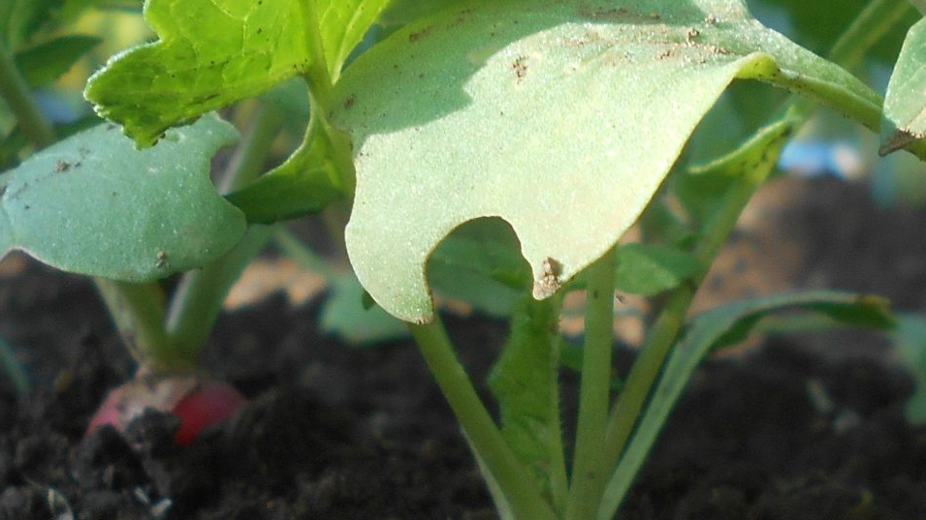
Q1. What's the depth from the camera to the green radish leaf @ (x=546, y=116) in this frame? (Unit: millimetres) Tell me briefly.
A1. I'd say 139 mm.

